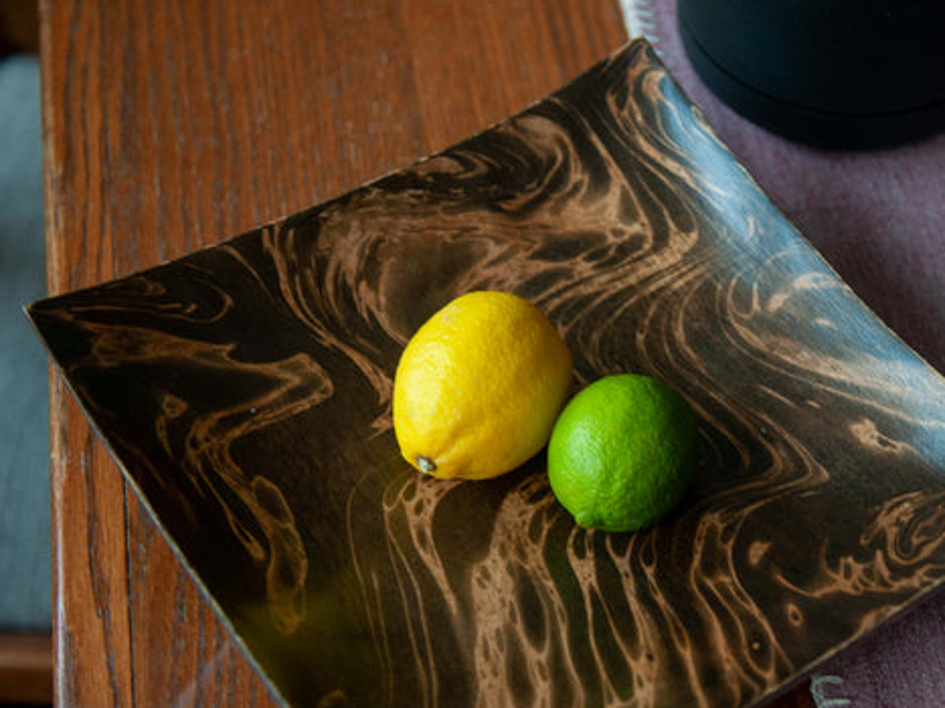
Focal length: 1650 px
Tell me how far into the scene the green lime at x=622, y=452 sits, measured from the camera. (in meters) It's 0.579 m away.
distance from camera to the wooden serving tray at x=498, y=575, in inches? Its depth is about 23.6 in.
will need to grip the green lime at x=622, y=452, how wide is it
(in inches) 2.0 in or so.
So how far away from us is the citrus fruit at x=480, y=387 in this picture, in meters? I'd estimate 0.594 m.
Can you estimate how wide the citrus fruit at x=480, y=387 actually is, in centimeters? Roughly 6.1 cm.
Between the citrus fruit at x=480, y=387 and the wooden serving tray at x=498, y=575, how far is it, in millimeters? About 69 mm, straight-line.
